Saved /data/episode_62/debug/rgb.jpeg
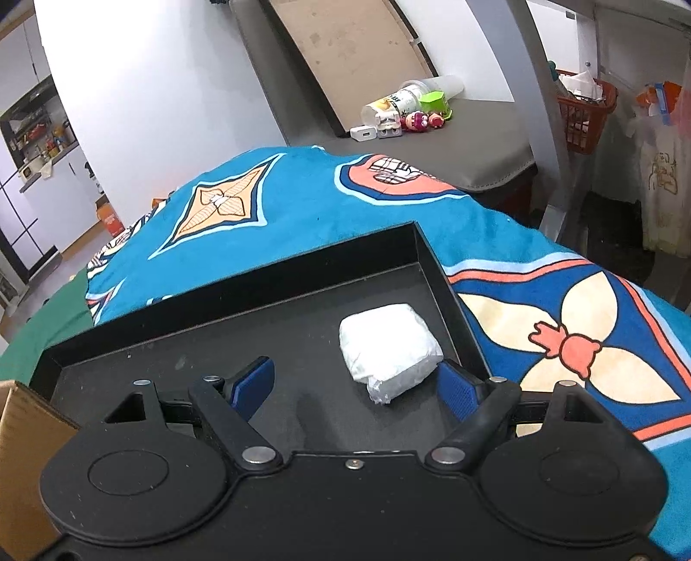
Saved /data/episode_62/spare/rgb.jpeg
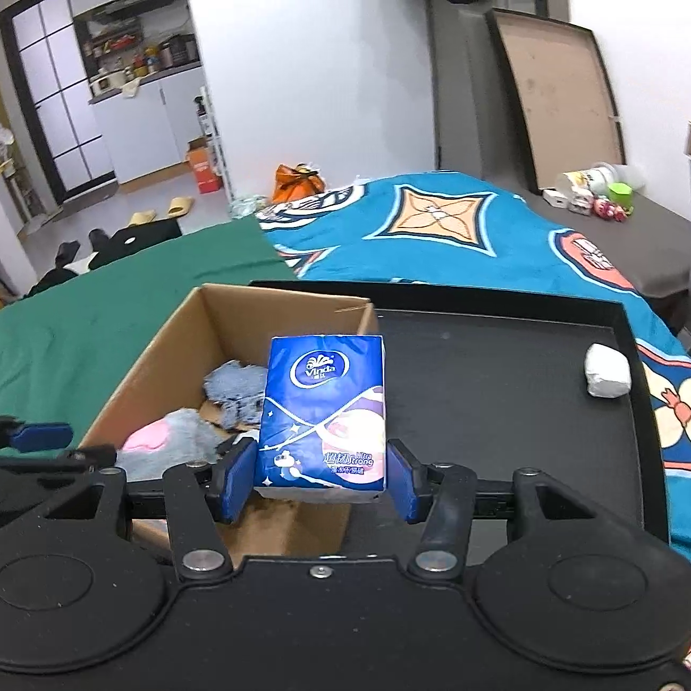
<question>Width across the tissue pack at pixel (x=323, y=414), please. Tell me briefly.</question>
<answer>1.6 in, roughly.</answer>
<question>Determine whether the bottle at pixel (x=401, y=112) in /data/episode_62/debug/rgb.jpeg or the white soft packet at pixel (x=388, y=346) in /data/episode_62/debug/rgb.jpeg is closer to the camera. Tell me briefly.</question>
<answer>Going with the white soft packet.</answer>
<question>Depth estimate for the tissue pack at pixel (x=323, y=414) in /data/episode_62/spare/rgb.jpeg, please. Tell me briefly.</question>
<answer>Around 5.1 in.</answer>
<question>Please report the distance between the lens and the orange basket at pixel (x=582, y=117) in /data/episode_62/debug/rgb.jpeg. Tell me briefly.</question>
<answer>Roughly 10.8 in from the viewpoint.</answer>
